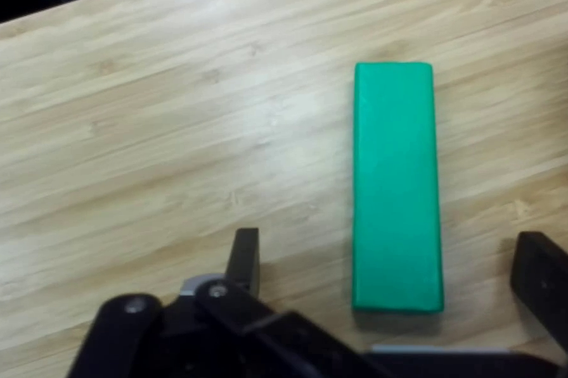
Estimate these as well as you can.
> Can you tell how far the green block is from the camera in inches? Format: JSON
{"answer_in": 6.3}
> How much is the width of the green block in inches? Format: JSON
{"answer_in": 1.1}
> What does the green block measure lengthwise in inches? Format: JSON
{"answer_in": 3.5}
